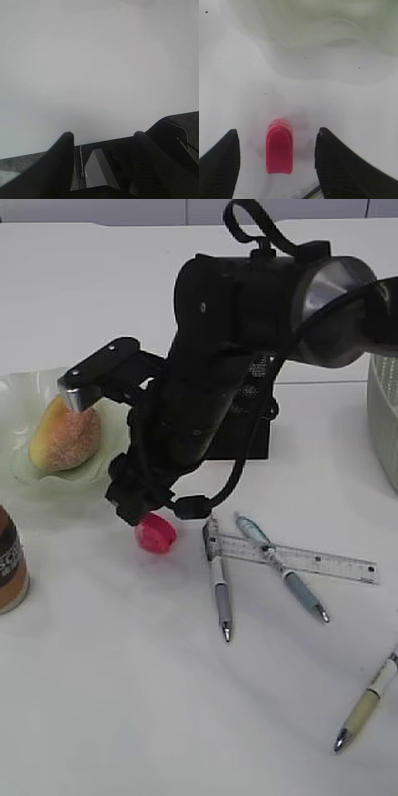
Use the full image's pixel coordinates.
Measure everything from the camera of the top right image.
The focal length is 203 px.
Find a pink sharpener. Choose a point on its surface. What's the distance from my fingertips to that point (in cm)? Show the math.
Where the fingertips would meet: at (276, 134), depth ~ 12.1 cm
Pink sharpener: at (279, 151), depth ~ 14.0 cm
Forward = object depth - fingertip depth = 14.0 - 12.1 = 1.9 cm
Right of the fingertips ~ 0.2 cm
Down from the fingertips ~ 1.6 cm
Straight-line distance = sqrt(forward**2 + right**2 + down**2) = sqrt(1.9**2 + 0.2**2 + 1.6**2) = 2.5 cm
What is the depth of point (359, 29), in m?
0.17
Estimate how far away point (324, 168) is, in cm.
10.2
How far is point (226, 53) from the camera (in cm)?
17.7
